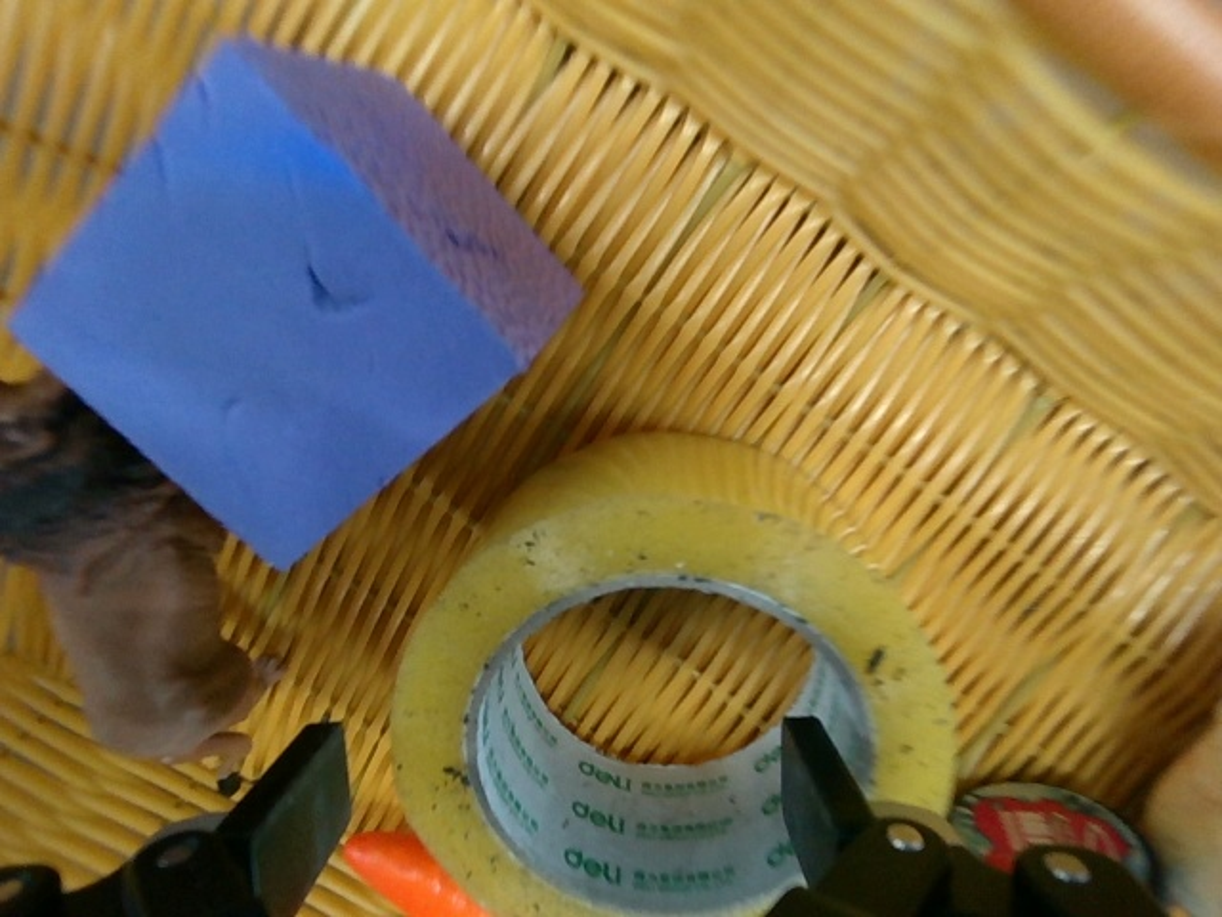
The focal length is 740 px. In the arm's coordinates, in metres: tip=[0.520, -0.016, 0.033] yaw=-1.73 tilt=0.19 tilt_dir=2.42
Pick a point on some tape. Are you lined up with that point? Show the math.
Tape: pixel (545, 826)
Going straight down, the gripper lands at: (585, 656)
Error right in the image: about -0.006 m
Error up in the image: about -0.025 m
Image right, in the arm's axes = (cos(yaw), sin(yaw)) = (cos(-1.73), sin(-1.73)) = (-0.159, -0.987)
Image up, in the arm's axes = (-sin(yaw), cos(yaw)) = (0.987, -0.159)
Move = error right * image right + error up * image up = -0.006 * (-0.159, -0.987) + (-0.025) * (0.987, -0.159) = (-0.024, 0.010) m
Target = tip + move = (0.520, -0.016) + (-0.024, 0.010) = (0.496, -0.006) m
Length of the move = sqrt((-0.024)^2 + 0.010^2) = 0.026 m
Lined up (within 0.02 m)? 0.026 >= 0.02, so no
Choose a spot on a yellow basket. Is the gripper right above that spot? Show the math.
Yellow basket: pixel (881, 249)
Going straight down, the gripper lands at: (585, 656)
Error right in the image: about 0.065 m
Error up in the image: about 0.103 m
Image right, in the arm's axes = (cos(yaw), sin(yaw)) = (cos(-1.73), sin(-1.73)) = (-0.159, -0.987)
Image up, in the arm's axes = (-sin(yaw), cos(yaw)) = (0.987, -0.159)
Move = error right * image right + error up * image up = 0.065 * (-0.159, -0.987) + 0.103 * (0.987, -0.159) = (0.091, -0.081) m
Target = tip + move = (0.520, -0.016) + (0.091, -0.081) = (0.611, -0.097) m
Length of the move = sqrt(0.091^2 + (-0.081)^2) = 0.122 m
Lined up (within 0.02 m)? 0.122 >= 0.02, so no
